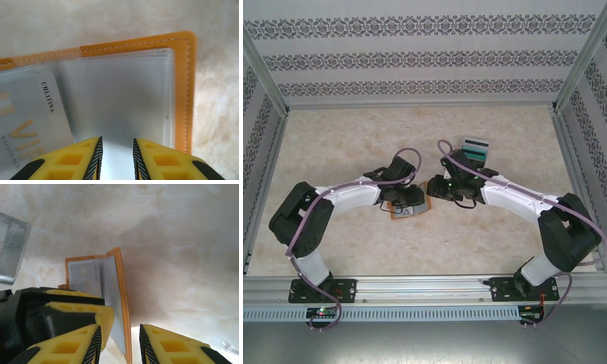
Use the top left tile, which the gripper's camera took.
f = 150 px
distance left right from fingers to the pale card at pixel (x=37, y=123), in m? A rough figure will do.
0.05 metres left

